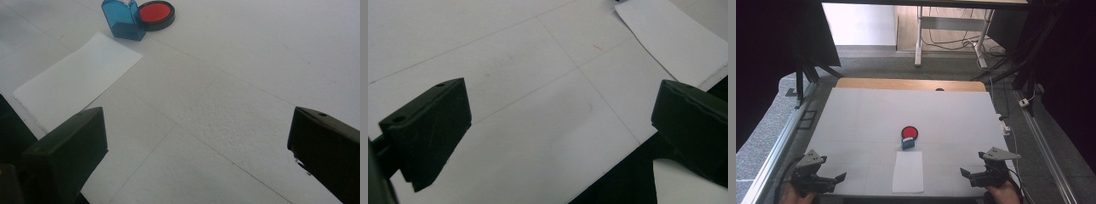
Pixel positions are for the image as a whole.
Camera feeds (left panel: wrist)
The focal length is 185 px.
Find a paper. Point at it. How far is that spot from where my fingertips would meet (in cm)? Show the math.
Where the fingertips would meet: at (194, 112), depth: about 11.2 cm
Paper: at (76, 80), depth: about 24.9 cm
Ahead = object depth - fingertip depth = 24.9 - 11.2 = 13.7 cm
Right of the fingertips: about -14.8 cm
Down from the fingertips: about -3.5 cm
Distance = sqrt(ahead^2 + right^2 + down^2) = sqrt(13.7^2 + (-14.8)^2 + (-3.5)^2) = 20.5 cm
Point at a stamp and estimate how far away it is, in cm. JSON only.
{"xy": [122, 19], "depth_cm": 26.2}
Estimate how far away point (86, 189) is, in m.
0.170
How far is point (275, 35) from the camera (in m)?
0.261
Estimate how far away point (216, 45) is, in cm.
26.0
